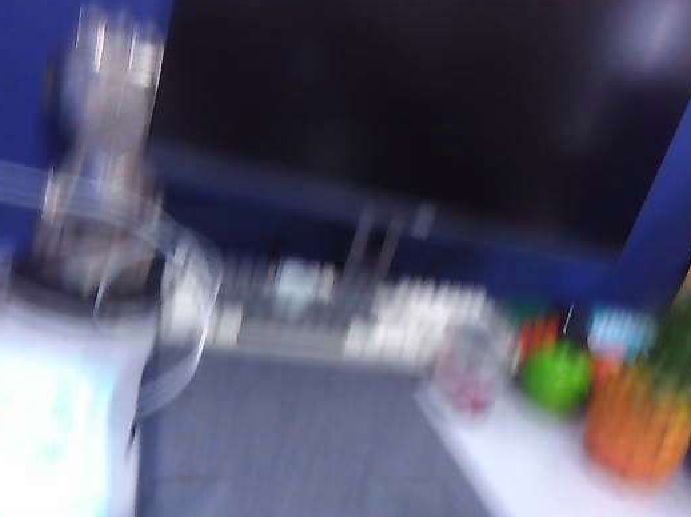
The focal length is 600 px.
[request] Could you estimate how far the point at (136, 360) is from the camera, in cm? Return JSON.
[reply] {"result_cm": 58.4}
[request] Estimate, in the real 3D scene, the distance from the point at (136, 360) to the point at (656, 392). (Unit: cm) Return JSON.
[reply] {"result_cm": 50.9}
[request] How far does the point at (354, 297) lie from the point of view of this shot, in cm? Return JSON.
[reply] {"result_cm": 75.1}
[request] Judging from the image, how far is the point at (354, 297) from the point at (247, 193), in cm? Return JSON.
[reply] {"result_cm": 18.7}
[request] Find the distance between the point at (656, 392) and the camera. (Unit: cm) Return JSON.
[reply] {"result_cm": 60.2}
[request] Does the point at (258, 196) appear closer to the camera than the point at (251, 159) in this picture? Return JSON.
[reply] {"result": false}
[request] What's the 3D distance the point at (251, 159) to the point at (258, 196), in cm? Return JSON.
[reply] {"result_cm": 16.5}
